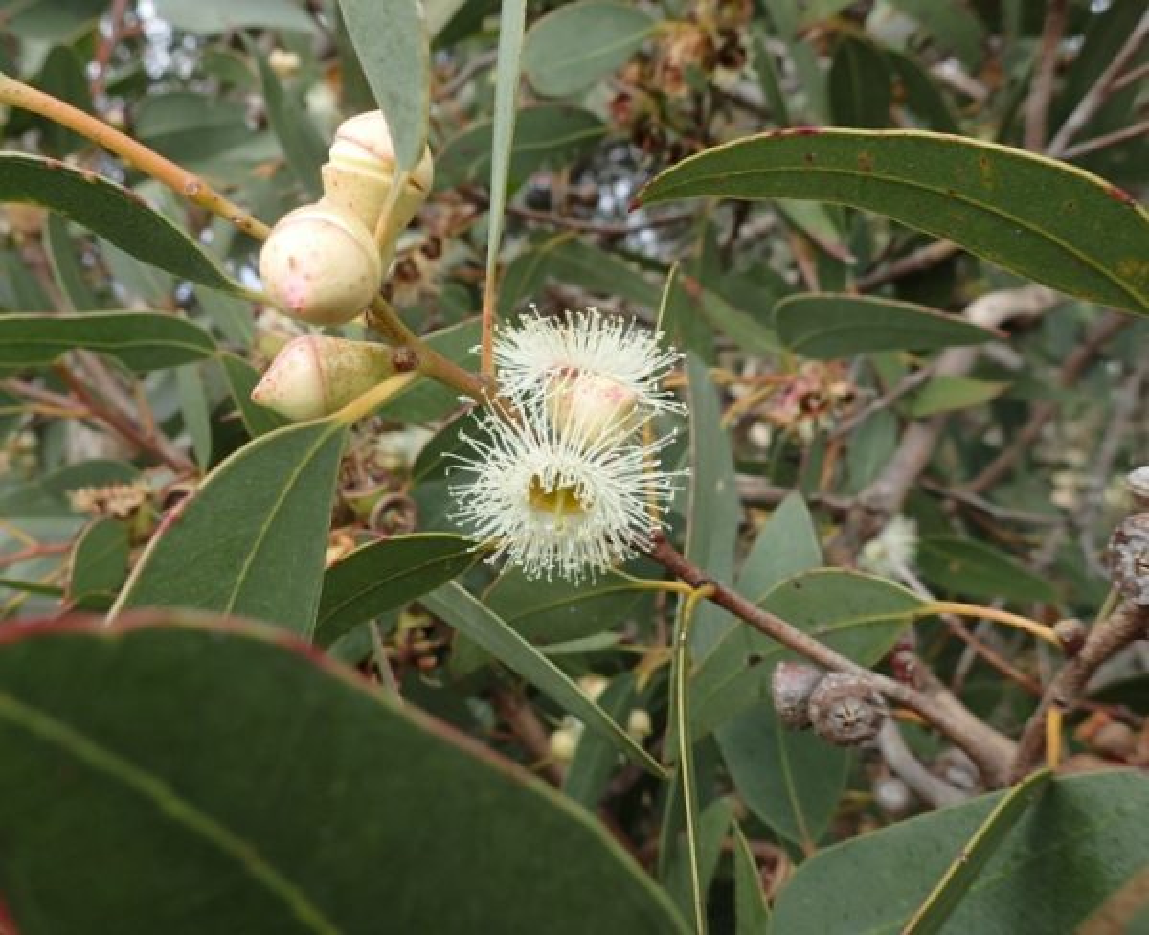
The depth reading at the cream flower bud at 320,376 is 234 millimeters.
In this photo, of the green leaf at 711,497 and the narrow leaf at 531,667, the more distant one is the green leaf.
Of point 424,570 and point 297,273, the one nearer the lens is point 297,273.
